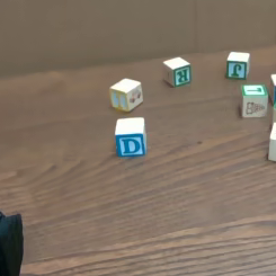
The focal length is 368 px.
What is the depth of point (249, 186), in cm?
34.8
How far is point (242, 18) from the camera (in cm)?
61.9
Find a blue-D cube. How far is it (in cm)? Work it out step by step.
Pixel: (129, 138)
Endpoints: (130, 118), (130, 156)
Size in pixels = 156 - 118 = 38 px
Real size ≈ 4.0 cm
Distance from the camera = focal length * real size / size in pixels = 368 * 4.0 / 38 = 38.7 cm
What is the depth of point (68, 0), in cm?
55.3
